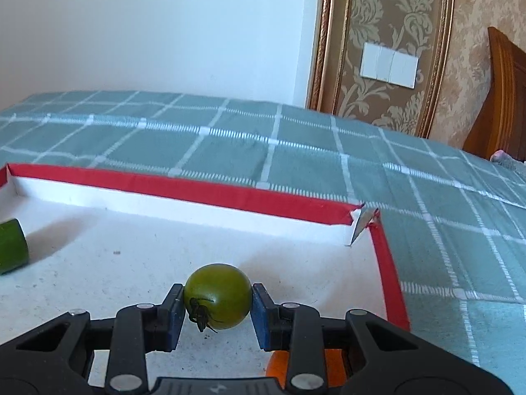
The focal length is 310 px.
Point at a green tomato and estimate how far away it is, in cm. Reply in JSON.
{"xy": [216, 292], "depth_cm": 12.4}
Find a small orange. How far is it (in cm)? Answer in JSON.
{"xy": [276, 368], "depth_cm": 11.7}
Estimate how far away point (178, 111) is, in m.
0.45
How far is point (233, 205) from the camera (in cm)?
22.1
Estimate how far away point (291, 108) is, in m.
0.48
